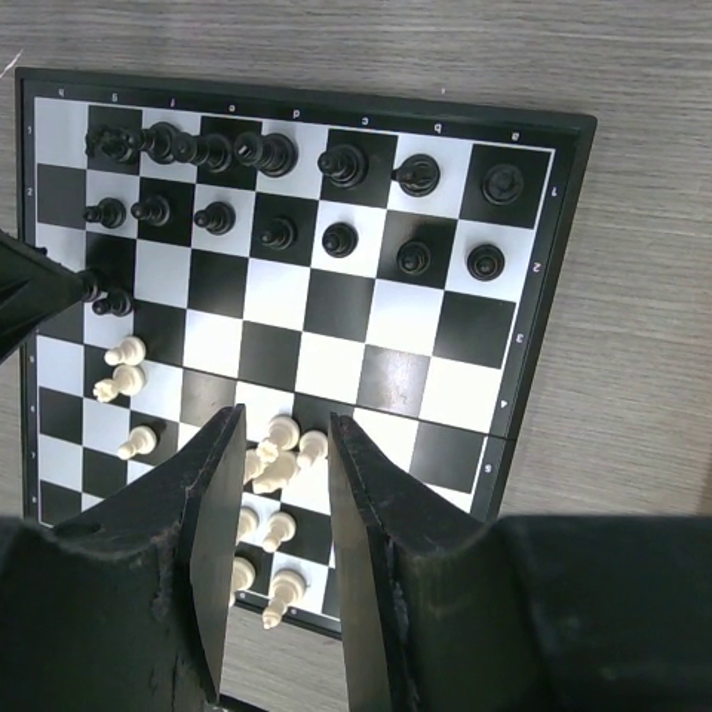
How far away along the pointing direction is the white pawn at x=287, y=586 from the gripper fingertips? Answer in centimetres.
About 2.5 cm.
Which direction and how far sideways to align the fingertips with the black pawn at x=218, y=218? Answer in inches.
1.3 in left.
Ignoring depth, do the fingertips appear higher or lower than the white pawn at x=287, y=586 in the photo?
Higher.
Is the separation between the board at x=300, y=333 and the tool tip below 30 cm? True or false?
True.
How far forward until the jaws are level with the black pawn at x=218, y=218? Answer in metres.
About 0.144 m.
